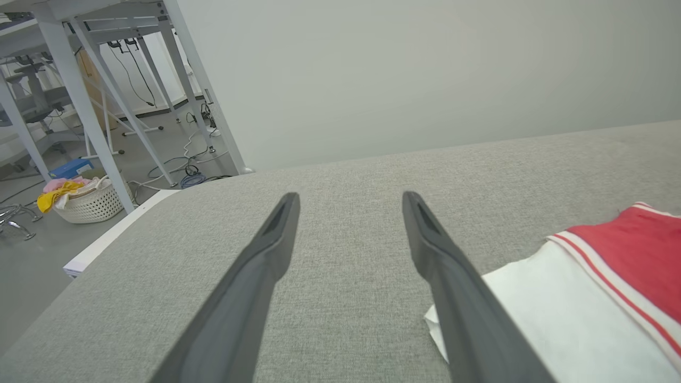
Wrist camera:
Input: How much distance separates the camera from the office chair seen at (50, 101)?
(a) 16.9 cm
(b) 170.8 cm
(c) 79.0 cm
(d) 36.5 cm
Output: b
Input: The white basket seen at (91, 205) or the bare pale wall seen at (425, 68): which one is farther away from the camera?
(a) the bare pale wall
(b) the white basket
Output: b
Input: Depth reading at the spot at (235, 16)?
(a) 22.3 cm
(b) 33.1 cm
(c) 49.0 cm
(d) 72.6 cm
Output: c
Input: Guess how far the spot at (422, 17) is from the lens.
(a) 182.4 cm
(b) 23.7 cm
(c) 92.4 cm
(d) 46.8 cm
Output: d
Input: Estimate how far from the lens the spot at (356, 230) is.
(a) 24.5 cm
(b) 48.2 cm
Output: a
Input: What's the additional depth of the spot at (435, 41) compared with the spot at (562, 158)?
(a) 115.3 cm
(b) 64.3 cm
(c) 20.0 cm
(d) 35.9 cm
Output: c
